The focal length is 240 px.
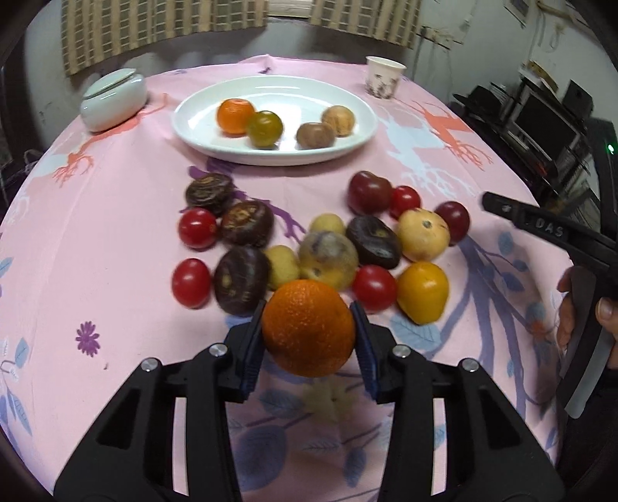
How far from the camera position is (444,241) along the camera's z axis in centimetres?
16.5

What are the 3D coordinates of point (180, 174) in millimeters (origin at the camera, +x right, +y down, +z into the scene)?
(-127, -70, 202)

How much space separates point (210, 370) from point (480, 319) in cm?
20.2

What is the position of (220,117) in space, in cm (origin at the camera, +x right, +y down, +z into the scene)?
(-9.6, -13.9, 21.9)

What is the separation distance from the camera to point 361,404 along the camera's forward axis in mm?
117

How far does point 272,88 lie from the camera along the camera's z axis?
1.042ft

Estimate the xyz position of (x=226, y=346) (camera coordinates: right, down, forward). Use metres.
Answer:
(-0.029, 0.036, 0.076)

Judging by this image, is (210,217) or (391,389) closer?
(391,389)

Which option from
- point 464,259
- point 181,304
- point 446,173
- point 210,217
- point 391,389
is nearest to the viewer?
point 391,389

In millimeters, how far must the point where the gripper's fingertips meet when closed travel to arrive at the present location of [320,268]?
23

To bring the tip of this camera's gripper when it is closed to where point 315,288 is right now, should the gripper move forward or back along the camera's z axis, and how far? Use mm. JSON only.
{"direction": "back", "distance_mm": 37}

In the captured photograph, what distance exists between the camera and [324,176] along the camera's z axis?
0.732ft

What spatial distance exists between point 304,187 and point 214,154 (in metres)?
0.090

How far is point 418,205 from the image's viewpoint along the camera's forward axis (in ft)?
0.634

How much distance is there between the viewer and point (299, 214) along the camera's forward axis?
19.4cm

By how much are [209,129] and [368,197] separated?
20.8 cm

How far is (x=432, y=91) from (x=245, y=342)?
1.420m

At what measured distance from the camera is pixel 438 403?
11.9cm

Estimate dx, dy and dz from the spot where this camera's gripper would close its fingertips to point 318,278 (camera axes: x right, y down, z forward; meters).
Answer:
(0.006, -0.014, 0.011)

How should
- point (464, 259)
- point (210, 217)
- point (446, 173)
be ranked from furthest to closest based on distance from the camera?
point (446, 173) > point (464, 259) > point (210, 217)

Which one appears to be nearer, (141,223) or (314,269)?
(314,269)

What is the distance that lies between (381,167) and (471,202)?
0.405 ft

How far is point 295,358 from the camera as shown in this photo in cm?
8.7

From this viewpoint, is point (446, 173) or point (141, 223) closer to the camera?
point (141, 223)

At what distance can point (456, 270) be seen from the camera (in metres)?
0.183

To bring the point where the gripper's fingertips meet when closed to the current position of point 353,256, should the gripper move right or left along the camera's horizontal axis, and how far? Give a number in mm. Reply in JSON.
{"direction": "right", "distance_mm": 26}

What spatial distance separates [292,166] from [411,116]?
277 millimetres
